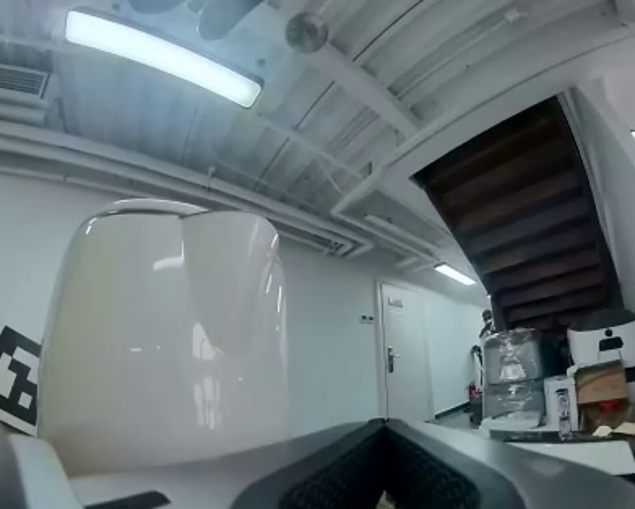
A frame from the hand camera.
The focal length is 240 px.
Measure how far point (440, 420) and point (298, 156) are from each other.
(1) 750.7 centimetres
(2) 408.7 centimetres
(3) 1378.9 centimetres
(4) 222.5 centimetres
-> 2
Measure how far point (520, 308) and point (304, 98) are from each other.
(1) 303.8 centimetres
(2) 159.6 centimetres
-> 1
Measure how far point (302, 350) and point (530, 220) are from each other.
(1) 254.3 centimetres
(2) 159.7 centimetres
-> 1
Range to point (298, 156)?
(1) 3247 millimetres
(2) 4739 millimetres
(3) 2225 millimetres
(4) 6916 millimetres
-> 3
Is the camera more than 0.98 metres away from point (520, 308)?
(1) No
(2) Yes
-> 2
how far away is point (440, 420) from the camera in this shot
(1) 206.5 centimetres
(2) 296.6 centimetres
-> 2
